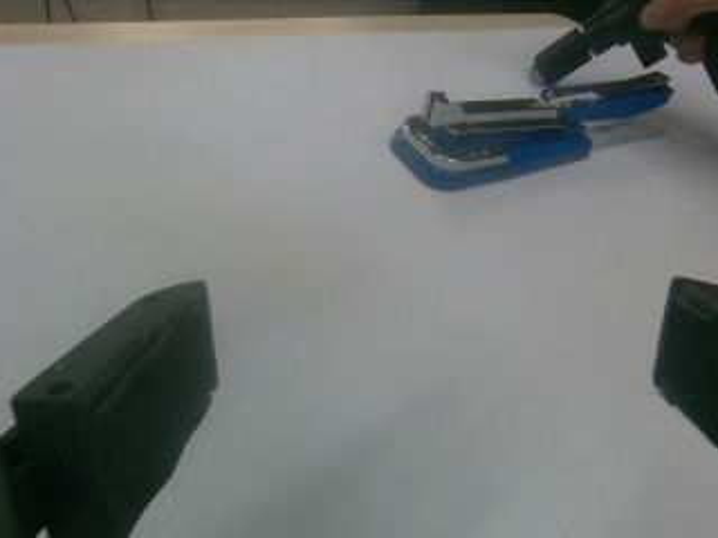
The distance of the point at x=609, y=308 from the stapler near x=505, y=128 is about 12 centimeters.
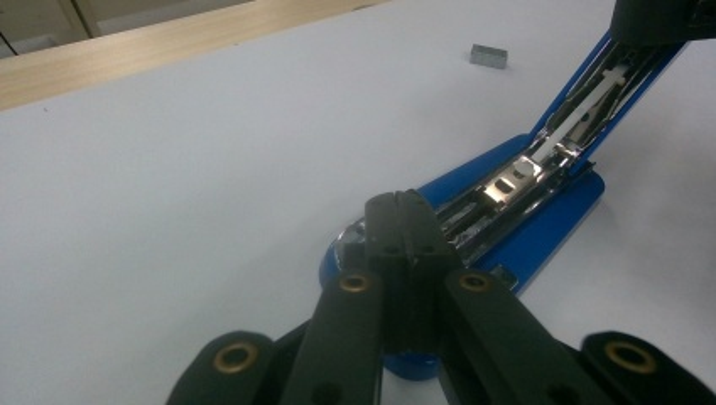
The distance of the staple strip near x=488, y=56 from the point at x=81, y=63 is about 28 centimeters.
